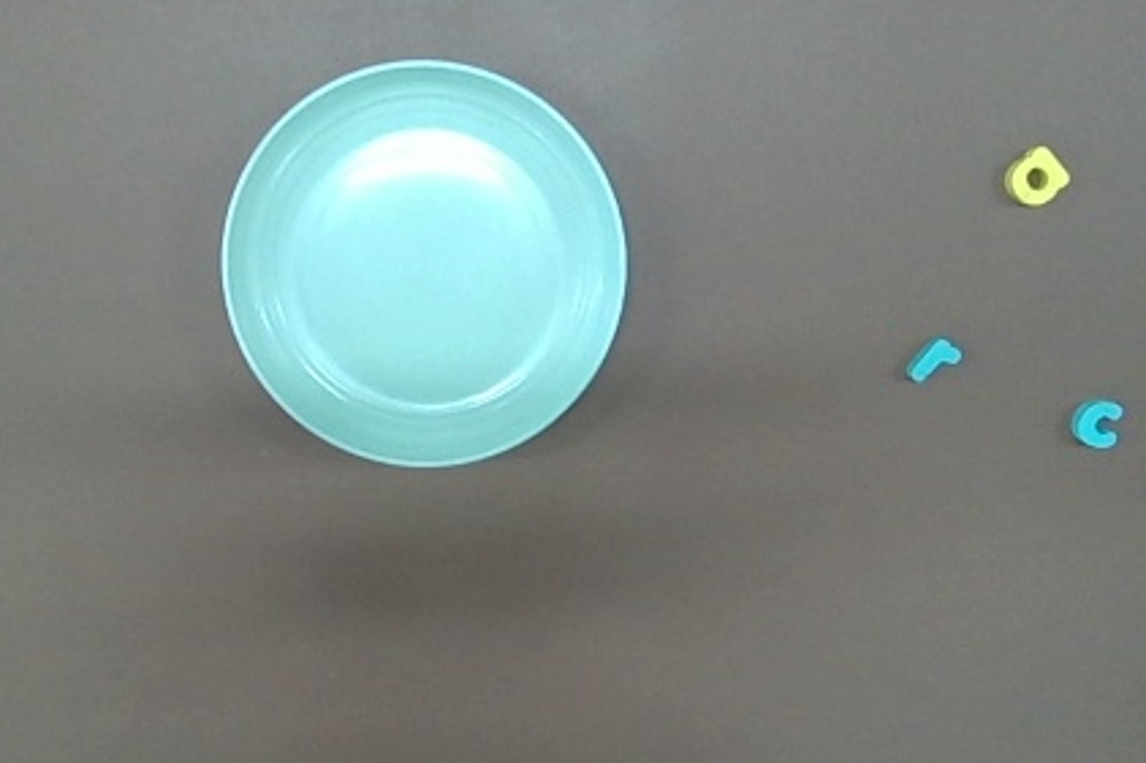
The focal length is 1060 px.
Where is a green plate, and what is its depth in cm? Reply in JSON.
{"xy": [424, 240], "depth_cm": 53.1}
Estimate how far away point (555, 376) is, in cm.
53.1
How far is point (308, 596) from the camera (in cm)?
57.5
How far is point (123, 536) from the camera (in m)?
0.570
